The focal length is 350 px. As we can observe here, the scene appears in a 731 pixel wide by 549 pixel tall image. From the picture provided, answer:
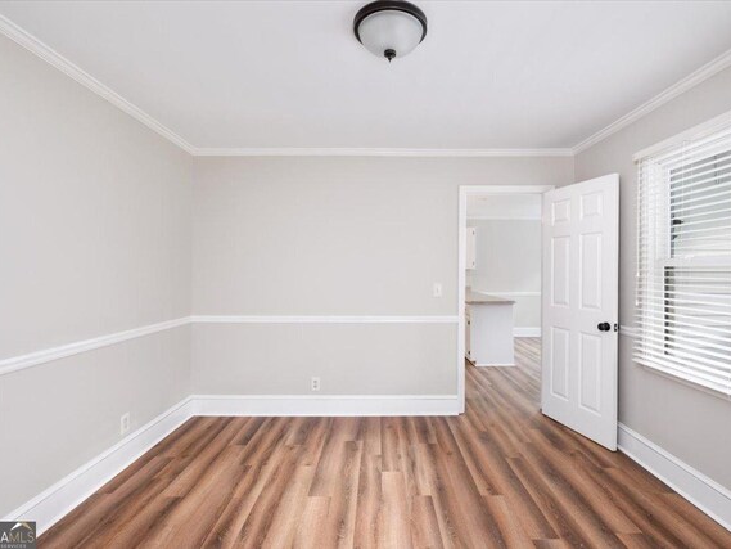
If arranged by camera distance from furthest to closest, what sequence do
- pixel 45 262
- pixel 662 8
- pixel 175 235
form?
pixel 175 235
pixel 45 262
pixel 662 8

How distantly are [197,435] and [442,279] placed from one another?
2578 mm

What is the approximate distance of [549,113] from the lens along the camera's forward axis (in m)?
2.63

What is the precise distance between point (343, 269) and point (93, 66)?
7.42ft

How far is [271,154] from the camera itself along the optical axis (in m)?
3.39

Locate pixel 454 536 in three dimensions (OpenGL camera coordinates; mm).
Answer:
(458, -1353, -1816)

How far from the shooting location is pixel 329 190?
3407 mm

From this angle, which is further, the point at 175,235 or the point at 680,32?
the point at 175,235

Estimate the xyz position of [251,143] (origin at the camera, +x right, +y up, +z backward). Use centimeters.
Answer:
(-106, 122, -326)

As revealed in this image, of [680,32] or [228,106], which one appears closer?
[680,32]

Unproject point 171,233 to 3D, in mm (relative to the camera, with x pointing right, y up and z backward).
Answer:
(-1690, 360, -3055)

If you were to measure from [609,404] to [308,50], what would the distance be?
3207 mm

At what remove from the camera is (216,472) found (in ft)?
7.88

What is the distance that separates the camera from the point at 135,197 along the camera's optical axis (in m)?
2.59

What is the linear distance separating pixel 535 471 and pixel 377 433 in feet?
3.99

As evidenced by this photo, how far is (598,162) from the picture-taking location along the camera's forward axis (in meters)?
3.07

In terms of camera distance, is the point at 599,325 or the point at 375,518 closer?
the point at 375,518

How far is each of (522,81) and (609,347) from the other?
2.06m

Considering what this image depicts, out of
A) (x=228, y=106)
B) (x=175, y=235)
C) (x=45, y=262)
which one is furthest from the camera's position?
(x=175, y=235)

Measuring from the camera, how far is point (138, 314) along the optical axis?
2.63m

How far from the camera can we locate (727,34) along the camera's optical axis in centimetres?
174

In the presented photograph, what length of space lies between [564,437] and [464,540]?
1.62m

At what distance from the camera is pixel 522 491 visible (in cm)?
220
